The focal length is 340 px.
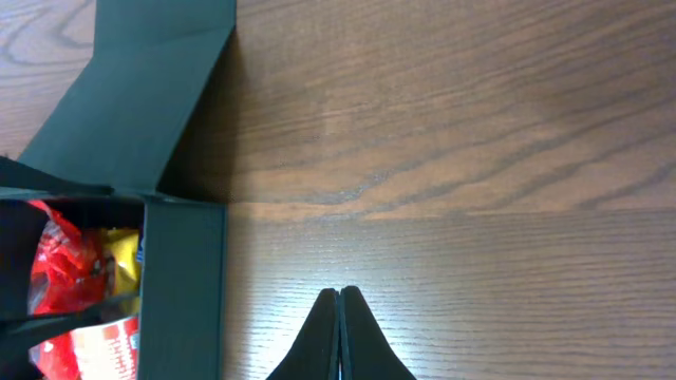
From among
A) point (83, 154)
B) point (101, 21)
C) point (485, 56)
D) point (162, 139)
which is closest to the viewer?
point (485, 56)

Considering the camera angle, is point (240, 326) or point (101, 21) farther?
point (101, 21)

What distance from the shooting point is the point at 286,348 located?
0.28m

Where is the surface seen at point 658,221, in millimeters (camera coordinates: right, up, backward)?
(188, -19, -197)

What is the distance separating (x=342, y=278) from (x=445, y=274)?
7.6cm

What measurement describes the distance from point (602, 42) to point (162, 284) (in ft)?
1.10

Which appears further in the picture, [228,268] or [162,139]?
[228,268]

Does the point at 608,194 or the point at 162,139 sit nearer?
the point at 608,194

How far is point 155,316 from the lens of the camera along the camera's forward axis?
0.24m

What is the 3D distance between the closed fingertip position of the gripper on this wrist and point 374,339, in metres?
0.03

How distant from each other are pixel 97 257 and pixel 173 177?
0.10 metres

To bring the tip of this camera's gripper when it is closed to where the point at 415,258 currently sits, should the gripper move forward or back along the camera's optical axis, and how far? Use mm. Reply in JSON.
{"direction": "forward", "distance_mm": 152}

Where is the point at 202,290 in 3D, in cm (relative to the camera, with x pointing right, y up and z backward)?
(-10.8, -8.4, -27.9)

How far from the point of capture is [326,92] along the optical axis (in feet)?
0.93

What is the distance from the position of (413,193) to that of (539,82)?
11.0cm

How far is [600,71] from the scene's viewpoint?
0.21 m

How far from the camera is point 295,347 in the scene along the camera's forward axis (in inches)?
2.45

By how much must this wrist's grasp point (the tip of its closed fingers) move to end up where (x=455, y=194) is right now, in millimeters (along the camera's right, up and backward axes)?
(85, 30, -145)

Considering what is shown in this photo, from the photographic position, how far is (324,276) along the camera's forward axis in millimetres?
271

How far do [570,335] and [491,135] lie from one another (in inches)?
5.28

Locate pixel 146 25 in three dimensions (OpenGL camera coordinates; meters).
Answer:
(-0.204, 0.176, -0.367)

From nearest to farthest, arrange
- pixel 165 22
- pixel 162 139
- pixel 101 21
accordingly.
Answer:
pixel 162 139 < pixel 165 22 < pixel 101 21

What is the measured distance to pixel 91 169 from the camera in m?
0.27

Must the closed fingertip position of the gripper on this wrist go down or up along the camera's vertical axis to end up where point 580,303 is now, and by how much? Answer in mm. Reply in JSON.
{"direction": "down", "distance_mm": 36}

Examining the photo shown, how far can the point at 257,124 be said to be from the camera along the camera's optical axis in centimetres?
30.5

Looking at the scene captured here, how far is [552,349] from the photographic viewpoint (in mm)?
211

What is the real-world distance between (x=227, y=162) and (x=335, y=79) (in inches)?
4.83
